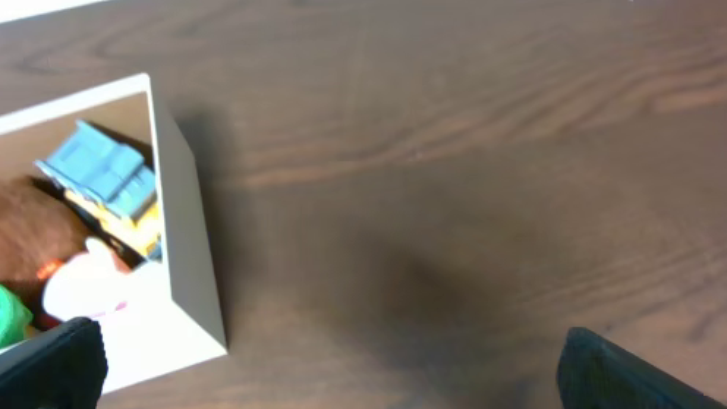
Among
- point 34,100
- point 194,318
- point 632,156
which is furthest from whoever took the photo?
point 34,100

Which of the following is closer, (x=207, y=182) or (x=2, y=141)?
(x=2, y=141)

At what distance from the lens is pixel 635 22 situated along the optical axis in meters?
0.478

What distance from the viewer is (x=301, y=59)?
483 millimetres

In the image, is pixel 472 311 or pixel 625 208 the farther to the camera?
pixel 625 208

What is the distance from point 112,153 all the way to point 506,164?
303 mm

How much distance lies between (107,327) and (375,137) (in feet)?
0.870

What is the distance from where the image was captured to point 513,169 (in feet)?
1.295

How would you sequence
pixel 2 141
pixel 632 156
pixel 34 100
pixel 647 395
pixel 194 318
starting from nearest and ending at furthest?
pixel 647 395 → pixel 194 318 → pixel 2 141 → pixel 632 156 → pixel 34 100

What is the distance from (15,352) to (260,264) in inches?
11.44

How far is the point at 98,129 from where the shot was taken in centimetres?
34.6

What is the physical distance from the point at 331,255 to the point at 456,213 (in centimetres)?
10.2

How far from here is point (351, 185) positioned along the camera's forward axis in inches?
15.60

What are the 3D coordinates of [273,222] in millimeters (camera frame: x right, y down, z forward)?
(-73, 14, 382)

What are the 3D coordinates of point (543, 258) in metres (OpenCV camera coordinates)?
(0.127, 0.039, 0.352)

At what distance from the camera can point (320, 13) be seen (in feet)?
1.710

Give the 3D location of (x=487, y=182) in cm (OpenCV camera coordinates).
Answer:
(9.8, -1.8, 38.9)

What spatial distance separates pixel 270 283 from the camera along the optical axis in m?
0.354

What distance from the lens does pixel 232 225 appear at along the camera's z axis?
38.3cm

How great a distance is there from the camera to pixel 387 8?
1.701 ft

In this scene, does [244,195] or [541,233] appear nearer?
[541,233]

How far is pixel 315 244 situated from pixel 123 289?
14.0cm

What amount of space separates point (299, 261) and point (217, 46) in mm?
282
